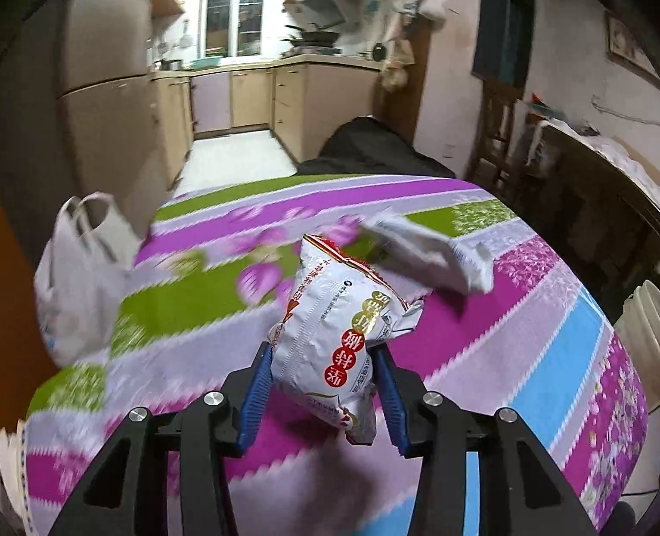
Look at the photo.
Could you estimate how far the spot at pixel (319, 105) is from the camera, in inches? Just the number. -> 51.4
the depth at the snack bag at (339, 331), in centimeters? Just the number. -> 10.1
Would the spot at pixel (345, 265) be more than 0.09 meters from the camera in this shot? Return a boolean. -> True
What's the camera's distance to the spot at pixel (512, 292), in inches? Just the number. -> 9.3
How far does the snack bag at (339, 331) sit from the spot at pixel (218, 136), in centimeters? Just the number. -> 297.1
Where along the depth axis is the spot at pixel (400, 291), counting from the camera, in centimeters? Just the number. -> 22.4
